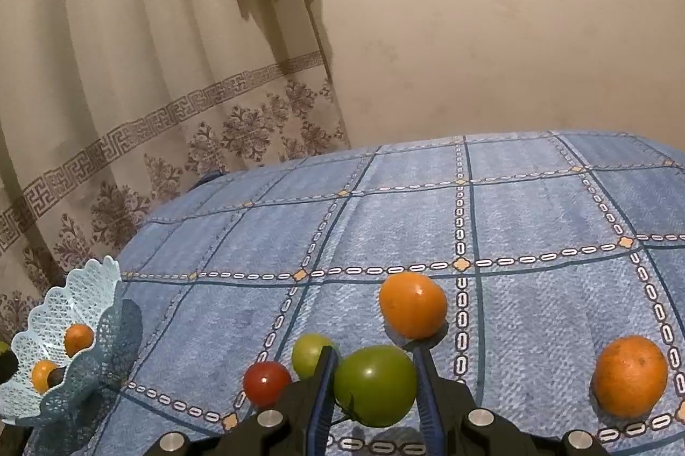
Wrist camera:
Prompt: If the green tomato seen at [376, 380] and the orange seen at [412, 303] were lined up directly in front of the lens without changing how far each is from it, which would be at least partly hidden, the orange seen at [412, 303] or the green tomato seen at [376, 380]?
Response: the orange

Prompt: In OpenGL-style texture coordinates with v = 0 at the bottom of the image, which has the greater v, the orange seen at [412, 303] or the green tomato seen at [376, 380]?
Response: the orange

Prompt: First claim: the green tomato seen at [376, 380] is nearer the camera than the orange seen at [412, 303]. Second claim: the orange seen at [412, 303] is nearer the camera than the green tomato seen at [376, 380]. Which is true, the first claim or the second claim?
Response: the first claim

